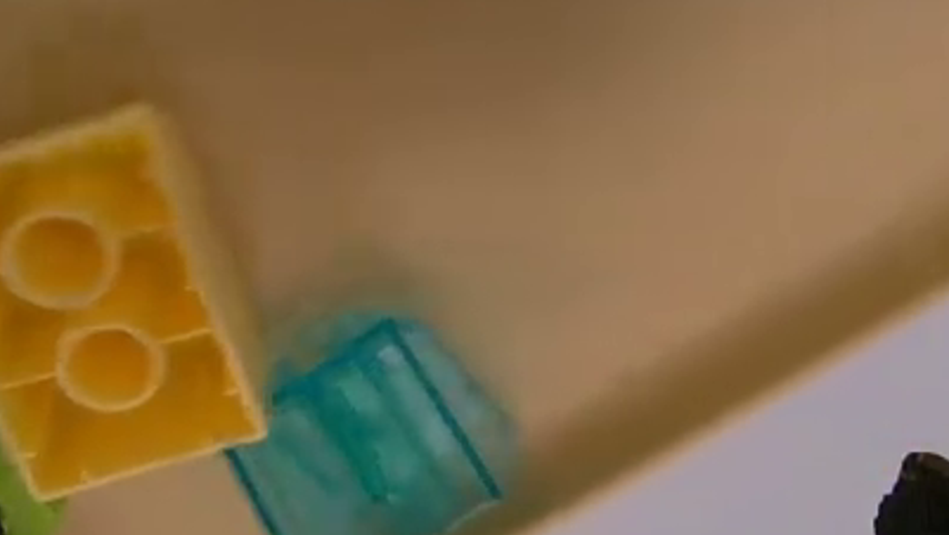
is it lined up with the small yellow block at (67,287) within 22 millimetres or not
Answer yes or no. no
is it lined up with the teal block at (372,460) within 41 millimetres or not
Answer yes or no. yes
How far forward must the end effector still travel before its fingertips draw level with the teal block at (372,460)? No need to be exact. That'd be 3 centimetres.
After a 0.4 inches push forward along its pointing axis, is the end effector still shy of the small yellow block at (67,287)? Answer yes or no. yes
